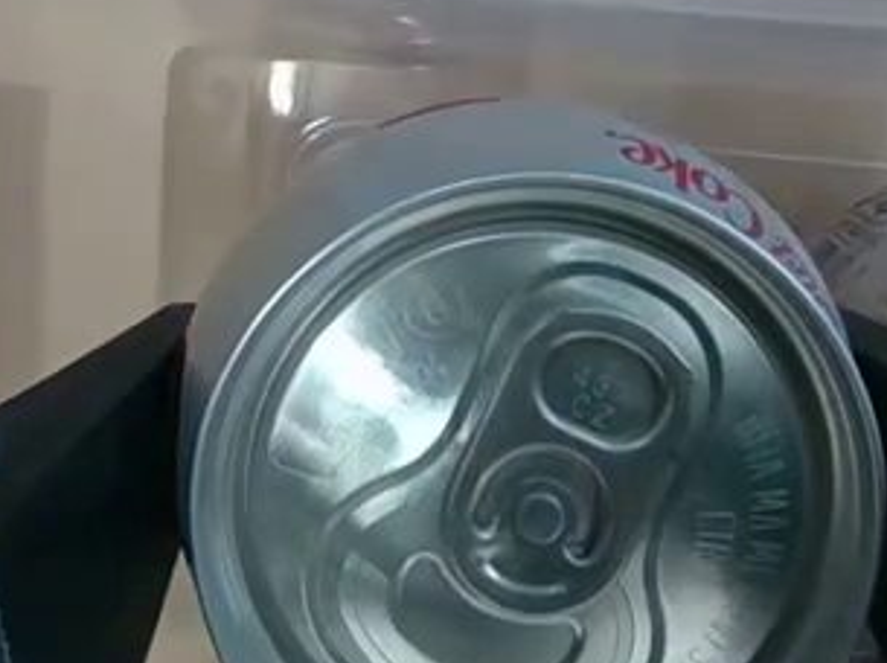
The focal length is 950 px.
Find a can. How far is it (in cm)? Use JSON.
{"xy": [530, 463], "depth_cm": 8.1}
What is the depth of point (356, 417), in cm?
8.1
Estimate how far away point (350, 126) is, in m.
0.202
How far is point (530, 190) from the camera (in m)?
0.079
